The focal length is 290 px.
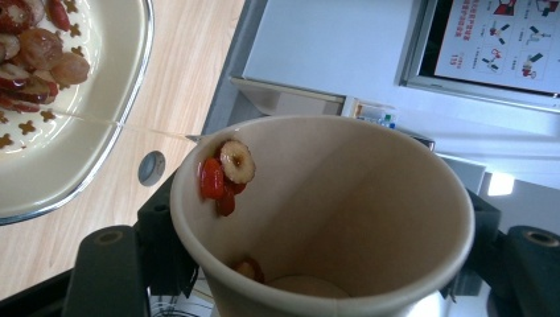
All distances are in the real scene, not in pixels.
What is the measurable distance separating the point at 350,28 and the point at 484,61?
2.083 feet

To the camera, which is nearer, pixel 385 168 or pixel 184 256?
pixel 184 256

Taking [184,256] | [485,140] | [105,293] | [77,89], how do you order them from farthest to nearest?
[485,140], [77,89], [184,256], [105,293]

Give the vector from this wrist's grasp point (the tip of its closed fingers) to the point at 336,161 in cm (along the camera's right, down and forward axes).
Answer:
(1.4, -0.5, 0.2)

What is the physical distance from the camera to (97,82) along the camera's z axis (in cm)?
16.1

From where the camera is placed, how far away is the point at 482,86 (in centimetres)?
128.0

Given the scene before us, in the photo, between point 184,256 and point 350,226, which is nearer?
point 184,256

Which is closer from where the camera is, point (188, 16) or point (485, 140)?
point (188, 16)

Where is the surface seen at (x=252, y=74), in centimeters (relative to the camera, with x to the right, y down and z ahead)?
(-14.6, -46.6, 159.7)

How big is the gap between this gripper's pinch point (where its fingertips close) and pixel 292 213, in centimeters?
2.7

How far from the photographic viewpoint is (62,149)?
0.151m

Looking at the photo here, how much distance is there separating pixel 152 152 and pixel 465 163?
2064 millimetres

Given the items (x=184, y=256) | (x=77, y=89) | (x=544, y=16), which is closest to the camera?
(x=184, y=256)

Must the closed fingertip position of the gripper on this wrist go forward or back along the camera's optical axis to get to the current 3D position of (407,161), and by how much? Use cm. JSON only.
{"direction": "back", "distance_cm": 2.1}

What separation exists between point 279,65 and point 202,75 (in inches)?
47.14

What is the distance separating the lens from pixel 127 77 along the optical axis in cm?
16.2

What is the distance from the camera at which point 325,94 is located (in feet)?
4.825

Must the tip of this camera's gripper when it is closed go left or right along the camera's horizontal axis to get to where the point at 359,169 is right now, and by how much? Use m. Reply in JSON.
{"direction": "right", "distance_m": 0.022}

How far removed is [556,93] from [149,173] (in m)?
1.599

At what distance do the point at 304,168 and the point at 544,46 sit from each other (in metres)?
1.656

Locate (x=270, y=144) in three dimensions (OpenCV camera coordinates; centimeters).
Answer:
(-0.3, -0.5, 10.5)

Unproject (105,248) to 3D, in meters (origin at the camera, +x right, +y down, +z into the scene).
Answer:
(-0.037, 0.019, 0.061)

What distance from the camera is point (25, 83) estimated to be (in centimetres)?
11.8

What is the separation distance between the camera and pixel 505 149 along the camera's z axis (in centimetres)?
150.9

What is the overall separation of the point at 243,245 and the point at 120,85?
116mm

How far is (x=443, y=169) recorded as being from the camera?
0.262 feet

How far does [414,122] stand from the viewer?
1510 millimetres
